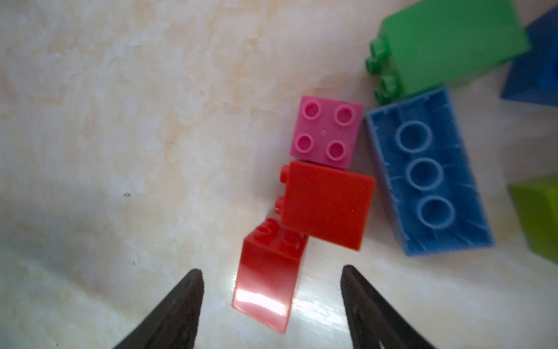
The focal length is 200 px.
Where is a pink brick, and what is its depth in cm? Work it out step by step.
Location: (327, 131)
Opposite edges: (295, 124), (357, 137)
Span in pixels = √((357 - 295)² + (137 - 124)²) = 63 px
Real span ≈ 3.1 cm
Depth = focal length × real span / span in pixels = 200 × 3.1 / 63 = 9.8 cm
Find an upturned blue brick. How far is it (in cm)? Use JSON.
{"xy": [428, 172], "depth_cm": 8.7}
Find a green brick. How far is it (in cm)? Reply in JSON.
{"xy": [447, 45], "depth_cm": 7.4}
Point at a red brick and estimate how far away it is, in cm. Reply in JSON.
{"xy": [268, 281], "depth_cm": 10.3}
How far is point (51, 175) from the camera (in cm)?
21.5
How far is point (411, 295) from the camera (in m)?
0.108
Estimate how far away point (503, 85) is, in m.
0.092
